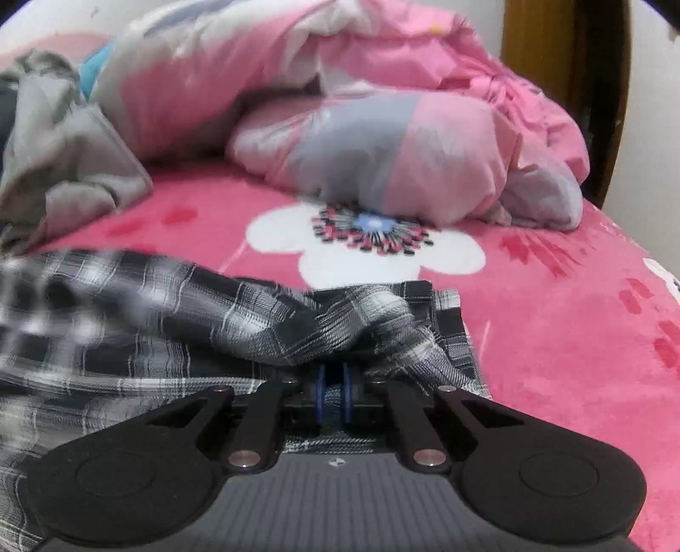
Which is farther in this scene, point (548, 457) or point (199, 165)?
point (199, 165)

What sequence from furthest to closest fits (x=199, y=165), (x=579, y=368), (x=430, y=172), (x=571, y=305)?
(x=199, y=165)
(x=430, y=172)
(x=571, y=305)
(x=579, y=368)

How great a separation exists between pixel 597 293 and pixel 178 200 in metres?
0.51

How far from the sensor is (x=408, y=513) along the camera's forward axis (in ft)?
0.13

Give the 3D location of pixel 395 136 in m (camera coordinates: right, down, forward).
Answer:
(0.055, -0.158, 0.290)

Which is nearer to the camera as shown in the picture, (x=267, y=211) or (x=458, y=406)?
(x=458, y=406)

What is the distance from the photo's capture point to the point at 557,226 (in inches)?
14.68

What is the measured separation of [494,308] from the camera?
8.82 inches

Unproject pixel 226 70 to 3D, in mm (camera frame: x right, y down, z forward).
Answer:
(-148, -291, 322)

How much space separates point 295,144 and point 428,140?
154mm

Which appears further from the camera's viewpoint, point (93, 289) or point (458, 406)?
point (93, 289)

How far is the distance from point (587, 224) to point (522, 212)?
0.22 metres

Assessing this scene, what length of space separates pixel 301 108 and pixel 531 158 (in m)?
0.32

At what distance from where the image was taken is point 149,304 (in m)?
0.14

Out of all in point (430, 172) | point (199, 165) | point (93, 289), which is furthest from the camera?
point (199, 165)

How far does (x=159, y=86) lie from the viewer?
314 mm

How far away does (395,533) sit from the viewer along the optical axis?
0.120 ft

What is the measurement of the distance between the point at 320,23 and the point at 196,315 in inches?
16.37

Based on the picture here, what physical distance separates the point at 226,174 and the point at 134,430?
456 mm

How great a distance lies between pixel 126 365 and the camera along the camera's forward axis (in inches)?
4.81

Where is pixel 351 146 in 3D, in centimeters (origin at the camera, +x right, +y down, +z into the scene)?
(1.2, -15.3, 30.7)

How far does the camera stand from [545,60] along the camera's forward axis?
1.35 metres

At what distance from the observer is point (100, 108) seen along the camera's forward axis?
0.28 metres
